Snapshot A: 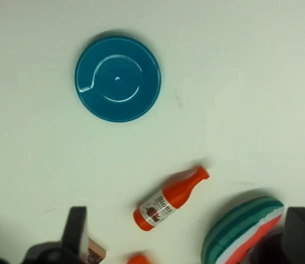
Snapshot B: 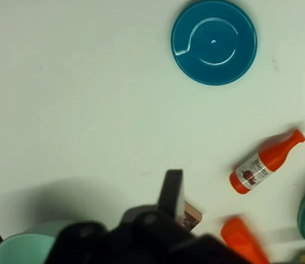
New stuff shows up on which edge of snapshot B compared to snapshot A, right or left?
left
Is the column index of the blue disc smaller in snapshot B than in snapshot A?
no
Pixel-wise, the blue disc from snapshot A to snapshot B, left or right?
right
